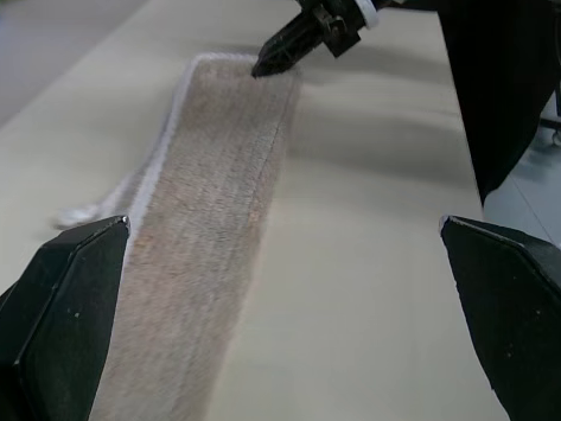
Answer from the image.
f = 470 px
Find the distance between the towel located at column 214, row 231 and the spot at pixel column 80, row 196. Measure in cm.
9.9 cm
How distant is the spot at pixel column 558, row 342 from the spot at pixel column 279, row 97 in cm?
37.3 cm
The spot at pixel column 345, row 382 and the spot at pixel column 421, row 203: distance in cm?
15.2 cm
